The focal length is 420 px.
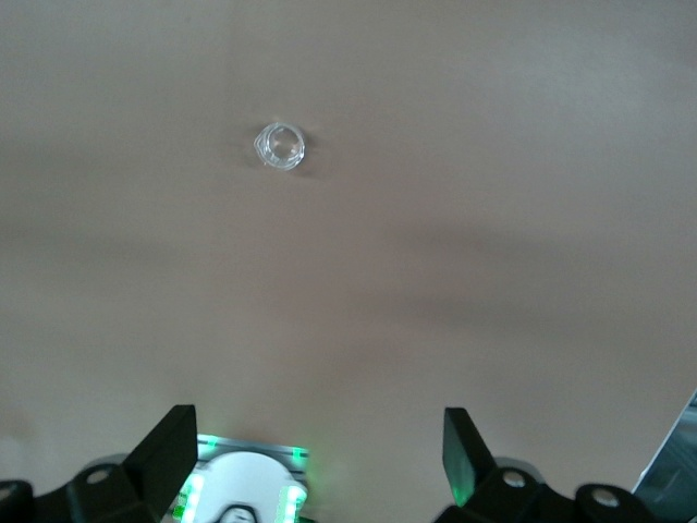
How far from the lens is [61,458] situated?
0.658m

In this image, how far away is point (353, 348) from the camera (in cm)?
60.5

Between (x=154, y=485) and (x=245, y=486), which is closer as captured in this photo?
(x=154, y=485)

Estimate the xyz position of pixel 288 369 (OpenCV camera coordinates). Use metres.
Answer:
(-0.093, 0.155, 0.615)

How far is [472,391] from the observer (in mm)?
644

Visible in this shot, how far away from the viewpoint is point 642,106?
1.628 feet

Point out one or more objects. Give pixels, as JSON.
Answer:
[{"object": "glass", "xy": [280, 145]}]

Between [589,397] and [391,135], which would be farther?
[589,397]

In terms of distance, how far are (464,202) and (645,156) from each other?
0.230 metres

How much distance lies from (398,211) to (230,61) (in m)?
0.258

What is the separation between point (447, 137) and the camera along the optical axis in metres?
0.501

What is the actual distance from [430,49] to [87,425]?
0.710 m

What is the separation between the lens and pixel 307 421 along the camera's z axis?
25.65 inches

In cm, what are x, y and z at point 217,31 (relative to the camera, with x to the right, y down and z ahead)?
(-14.4, -25.0, 44.9)

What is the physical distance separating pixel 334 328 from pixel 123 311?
0.944 feet

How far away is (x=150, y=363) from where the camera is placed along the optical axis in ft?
1.971

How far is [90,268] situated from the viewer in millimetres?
544

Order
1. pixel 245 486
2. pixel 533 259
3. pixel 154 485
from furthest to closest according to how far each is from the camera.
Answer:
pixel 245 486 → pixel 533 259 → pixel 154 485
